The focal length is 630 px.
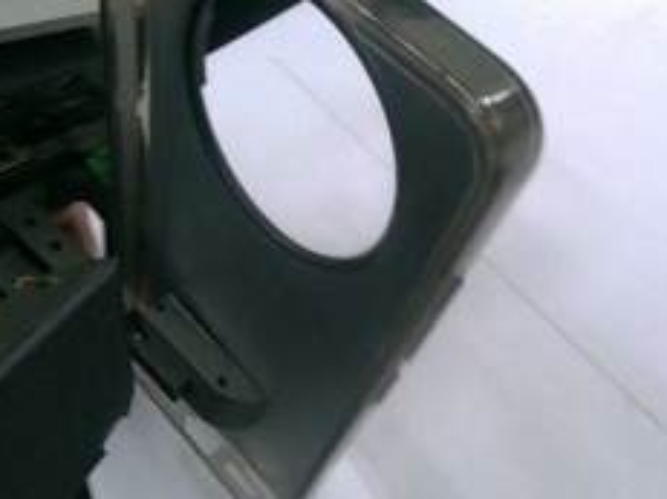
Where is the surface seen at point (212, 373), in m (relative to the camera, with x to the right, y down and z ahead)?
(-0.031, 0.032, 0.166)

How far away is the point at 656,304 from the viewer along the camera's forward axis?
24.1cm

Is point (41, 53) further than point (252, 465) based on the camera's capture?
No

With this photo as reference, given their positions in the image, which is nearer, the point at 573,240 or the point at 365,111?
the point at 573,240

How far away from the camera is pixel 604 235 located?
0.882 ft

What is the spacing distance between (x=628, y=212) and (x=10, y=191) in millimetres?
240

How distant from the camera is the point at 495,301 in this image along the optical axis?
0.266 m

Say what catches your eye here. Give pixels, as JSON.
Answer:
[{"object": "case", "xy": [336, 324]}]

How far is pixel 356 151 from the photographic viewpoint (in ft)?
1.172

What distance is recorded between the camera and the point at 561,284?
10.28 inches

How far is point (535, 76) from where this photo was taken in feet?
1.143

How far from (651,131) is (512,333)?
0.426 feet

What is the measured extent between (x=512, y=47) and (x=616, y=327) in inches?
7.88

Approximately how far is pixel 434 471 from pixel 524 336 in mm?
66

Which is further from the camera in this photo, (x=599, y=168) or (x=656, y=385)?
(x=599, y=168)

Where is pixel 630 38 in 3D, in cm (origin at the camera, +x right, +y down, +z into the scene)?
(16.7, -11.9, 34.2)

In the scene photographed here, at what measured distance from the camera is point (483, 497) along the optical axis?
0.713 feet

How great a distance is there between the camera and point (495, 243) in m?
0.285
